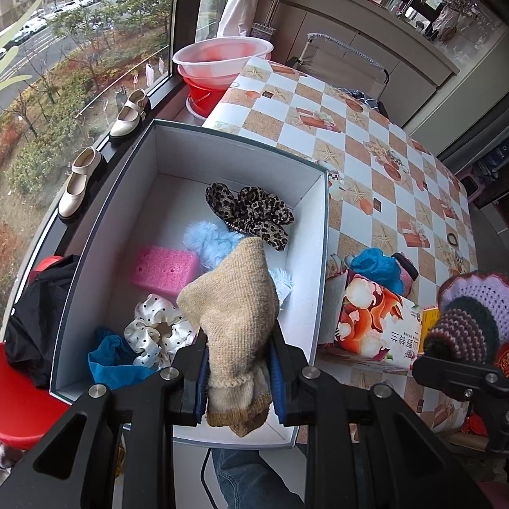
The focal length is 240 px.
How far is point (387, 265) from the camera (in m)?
0.255
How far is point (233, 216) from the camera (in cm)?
27.4
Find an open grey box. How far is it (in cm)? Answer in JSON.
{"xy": [317, 251], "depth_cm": 22.4}
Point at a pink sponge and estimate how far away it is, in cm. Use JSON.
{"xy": [165, 268], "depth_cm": 23.8}
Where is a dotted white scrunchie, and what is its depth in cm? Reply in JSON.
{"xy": [157, 331], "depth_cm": 22.1}
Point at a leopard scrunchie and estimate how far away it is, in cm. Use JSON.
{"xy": [251, 210], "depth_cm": 27.6}
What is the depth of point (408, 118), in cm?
104.5
